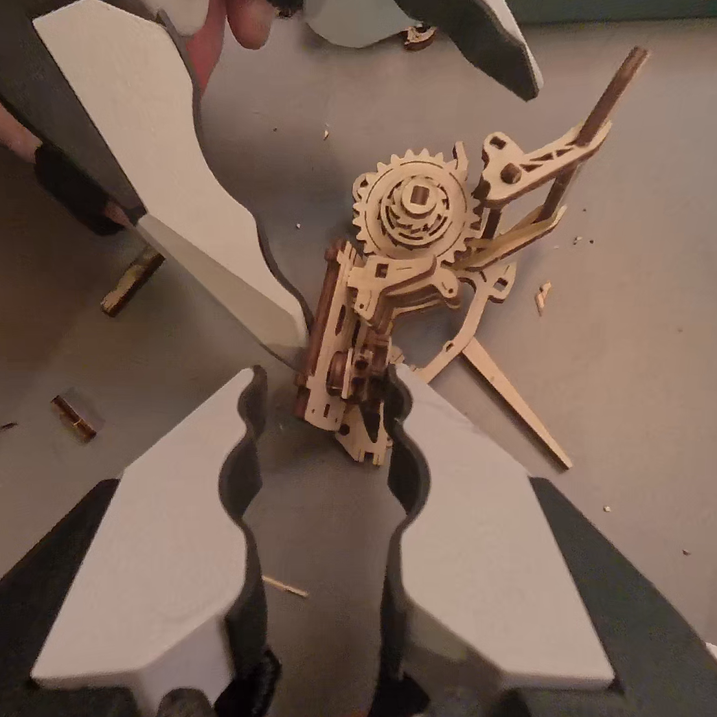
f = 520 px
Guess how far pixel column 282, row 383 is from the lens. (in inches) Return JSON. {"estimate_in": 6.7}
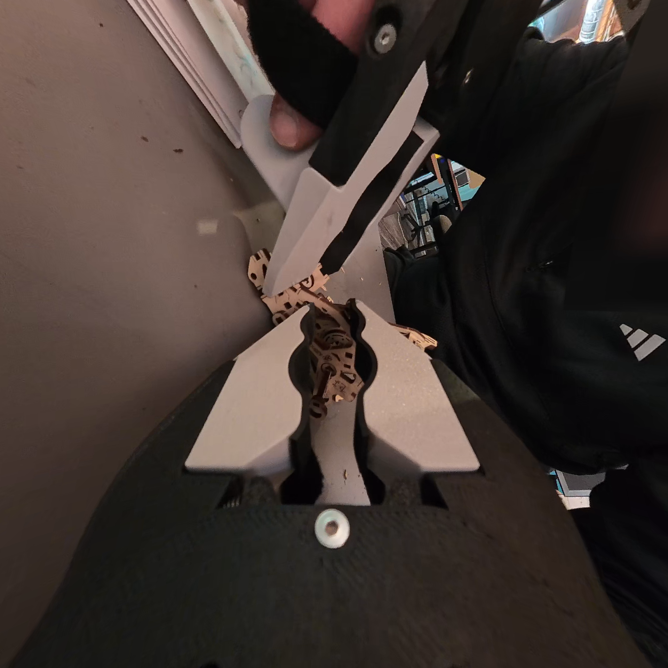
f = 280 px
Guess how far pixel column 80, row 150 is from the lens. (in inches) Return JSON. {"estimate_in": 3.6}
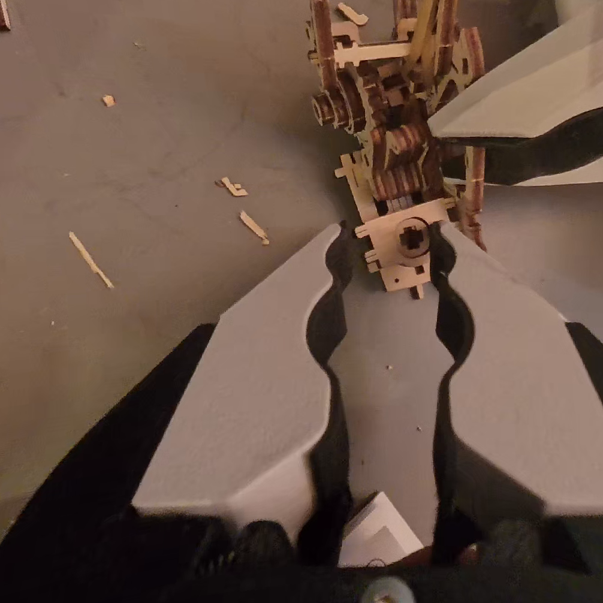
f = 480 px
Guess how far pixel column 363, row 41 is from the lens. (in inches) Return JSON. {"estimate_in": 6.7}
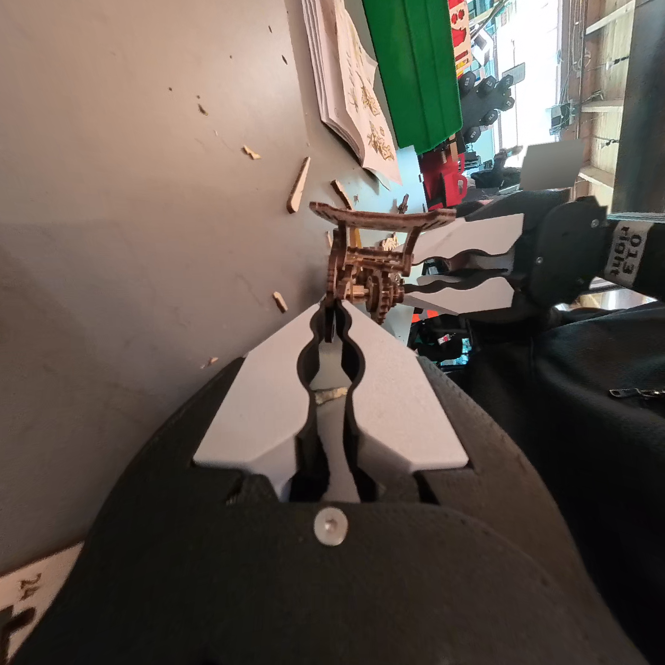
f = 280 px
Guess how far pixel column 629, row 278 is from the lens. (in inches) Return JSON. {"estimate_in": 7.0}
